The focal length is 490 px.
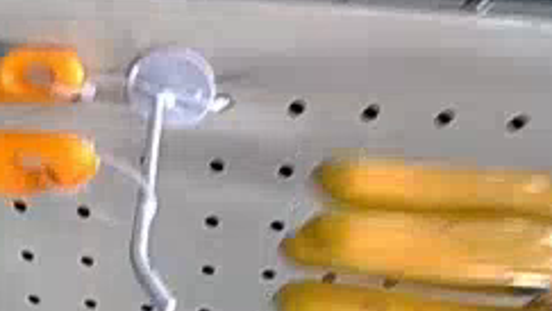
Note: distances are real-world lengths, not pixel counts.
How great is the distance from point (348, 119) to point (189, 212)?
7.9cm

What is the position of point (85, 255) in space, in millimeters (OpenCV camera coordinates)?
(-91, 48, 224)

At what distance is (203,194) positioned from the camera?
21.3cm

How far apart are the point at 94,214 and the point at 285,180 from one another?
0.284 feet

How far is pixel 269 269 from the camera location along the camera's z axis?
0.779 ft

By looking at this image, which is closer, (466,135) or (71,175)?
(71,175)

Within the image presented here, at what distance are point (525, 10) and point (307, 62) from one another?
3.35 inches

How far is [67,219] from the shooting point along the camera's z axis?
213 mm

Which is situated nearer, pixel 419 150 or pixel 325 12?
pixel 325 12

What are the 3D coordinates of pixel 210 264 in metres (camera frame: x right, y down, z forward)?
(-0.032, 0.052, 0.233)

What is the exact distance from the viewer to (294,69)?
7.44 inches

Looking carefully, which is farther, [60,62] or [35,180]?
[60,62]

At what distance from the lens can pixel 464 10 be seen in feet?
0.637

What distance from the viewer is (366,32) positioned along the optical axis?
7.30 inches

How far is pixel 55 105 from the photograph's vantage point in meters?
0.185

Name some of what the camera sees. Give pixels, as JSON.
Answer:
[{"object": "white hook", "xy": [153, 205]}]

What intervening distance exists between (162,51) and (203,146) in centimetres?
4.4

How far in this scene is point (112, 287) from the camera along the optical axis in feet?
0.771
